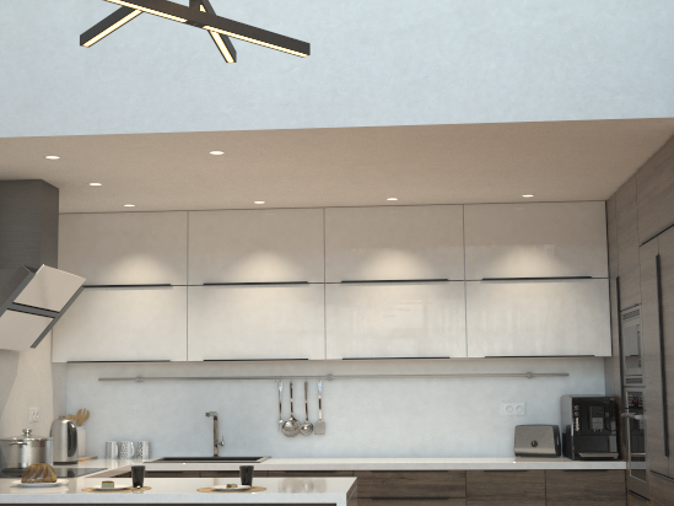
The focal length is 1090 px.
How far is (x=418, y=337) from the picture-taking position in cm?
664

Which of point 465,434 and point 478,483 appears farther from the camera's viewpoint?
point 465,434

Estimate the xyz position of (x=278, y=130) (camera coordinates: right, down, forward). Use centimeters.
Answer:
(-26, -53, 475)

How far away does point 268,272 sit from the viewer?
6.76 m

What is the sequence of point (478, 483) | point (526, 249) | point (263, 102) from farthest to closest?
1. point (526, 249)
2. point (478, 483)
3. point (263, 102)

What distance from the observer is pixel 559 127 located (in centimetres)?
475

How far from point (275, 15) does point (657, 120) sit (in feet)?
5.61

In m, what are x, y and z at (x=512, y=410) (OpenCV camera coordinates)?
(1.10, 0.99, 6.85)

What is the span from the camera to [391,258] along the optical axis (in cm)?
671

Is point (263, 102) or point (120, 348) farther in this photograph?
point (120, 348)

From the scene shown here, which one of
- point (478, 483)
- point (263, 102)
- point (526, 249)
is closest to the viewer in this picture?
point (263, 102)

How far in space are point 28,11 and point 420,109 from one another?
1.81 meters

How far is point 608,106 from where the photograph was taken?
4628 millimetres

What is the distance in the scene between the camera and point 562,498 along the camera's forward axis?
6.21m

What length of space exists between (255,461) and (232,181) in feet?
5.59

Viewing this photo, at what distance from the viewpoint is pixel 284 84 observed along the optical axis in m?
4.74

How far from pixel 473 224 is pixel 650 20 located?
7.39 ft

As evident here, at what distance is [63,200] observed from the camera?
21.1 ft

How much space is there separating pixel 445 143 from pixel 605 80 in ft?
2.58

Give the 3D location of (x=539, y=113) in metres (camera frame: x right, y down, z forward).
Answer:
(0.86, -0.59, 4.65)

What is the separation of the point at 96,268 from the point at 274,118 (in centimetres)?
254

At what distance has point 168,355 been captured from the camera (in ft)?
22.1
